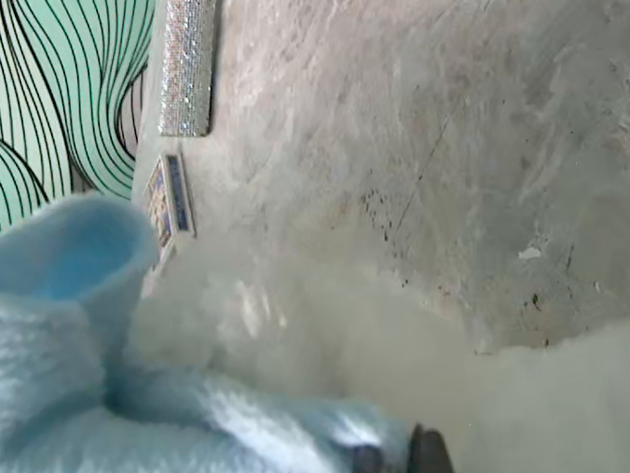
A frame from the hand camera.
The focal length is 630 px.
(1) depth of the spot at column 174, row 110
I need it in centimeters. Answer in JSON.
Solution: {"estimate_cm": 52.7}
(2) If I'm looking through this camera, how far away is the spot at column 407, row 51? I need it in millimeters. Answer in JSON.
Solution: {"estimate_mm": 305}
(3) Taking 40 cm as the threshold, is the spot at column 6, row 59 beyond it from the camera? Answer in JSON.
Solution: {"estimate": true}
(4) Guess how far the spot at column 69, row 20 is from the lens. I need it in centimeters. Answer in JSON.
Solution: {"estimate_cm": 72.1}
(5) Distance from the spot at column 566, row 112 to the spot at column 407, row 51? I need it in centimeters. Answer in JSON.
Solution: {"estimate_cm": 10.6}
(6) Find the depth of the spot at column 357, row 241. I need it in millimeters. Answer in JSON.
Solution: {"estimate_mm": 345}
